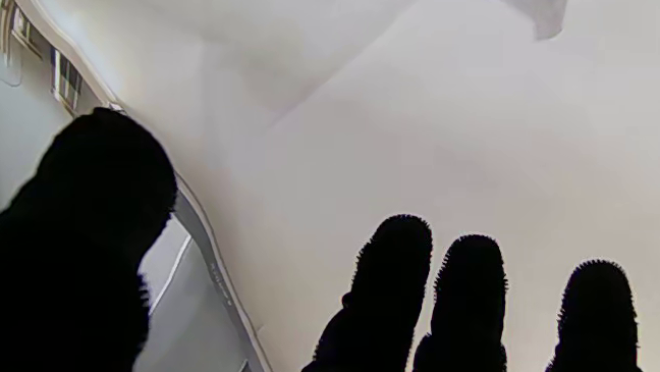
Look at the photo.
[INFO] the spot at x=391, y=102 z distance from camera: 19.5 in
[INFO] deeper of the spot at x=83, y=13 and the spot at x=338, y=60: the spot at x=83, y=13
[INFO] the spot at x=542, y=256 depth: 17.6 in
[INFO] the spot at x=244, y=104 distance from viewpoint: 21.6 in
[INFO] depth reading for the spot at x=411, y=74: 19.3 in
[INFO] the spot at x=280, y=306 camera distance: 21.4 in
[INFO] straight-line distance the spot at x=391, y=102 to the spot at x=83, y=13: 14.8 in
